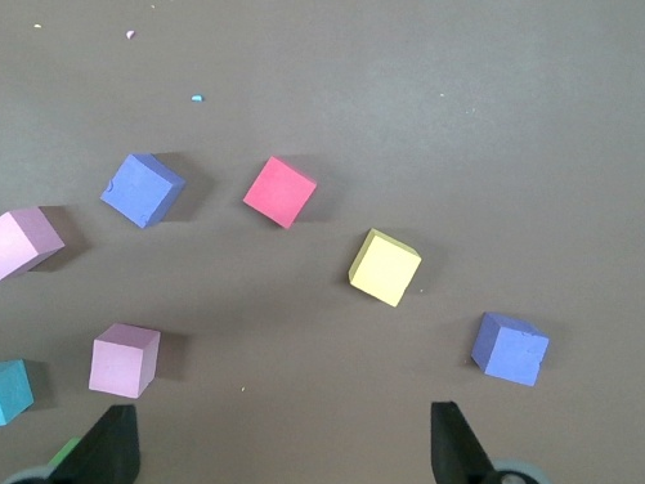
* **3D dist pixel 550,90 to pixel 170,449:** 26 in
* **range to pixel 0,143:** 24 in
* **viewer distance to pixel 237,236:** 24 in
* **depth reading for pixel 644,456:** 25 in
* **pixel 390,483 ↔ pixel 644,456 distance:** 13 in
